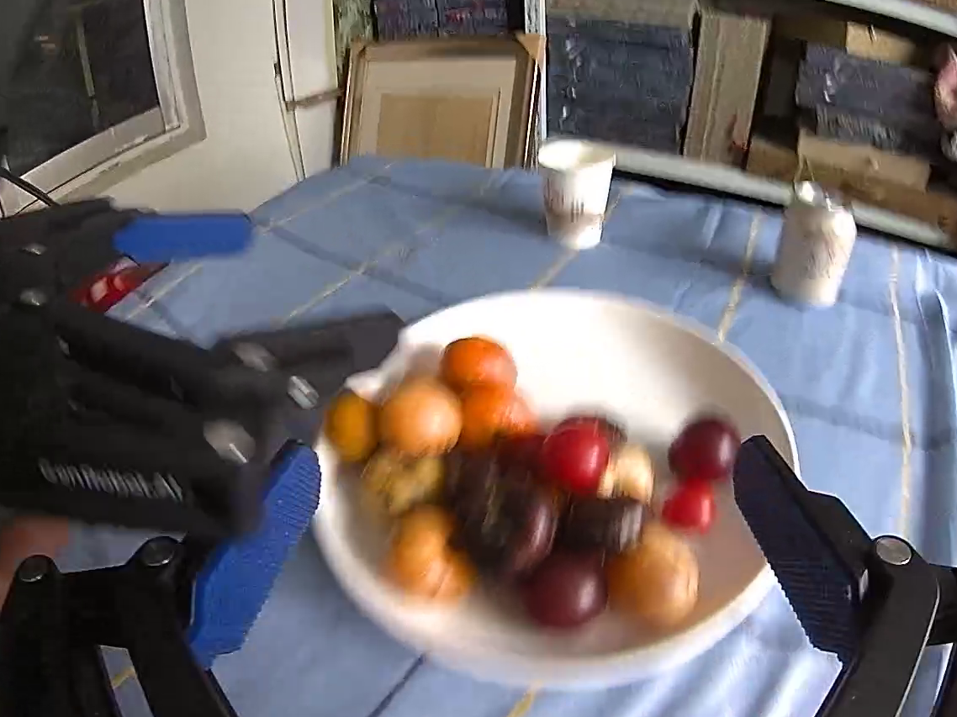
I'm about to grab the red tomato at pixel [574, 454]. How wide is it? -> approximately 2.9 cm
What's the distance to the red fruit at pixel [705, 450] from the camera position? -> approximately 23.7 cm
Which is more close to camera, the cloth at pixel [915, 390] or the red tomato at pixel [574, 454]? -> the red tomato
How far away does the bowl sit from the point where this was shot? -> approximately 33.7 cm
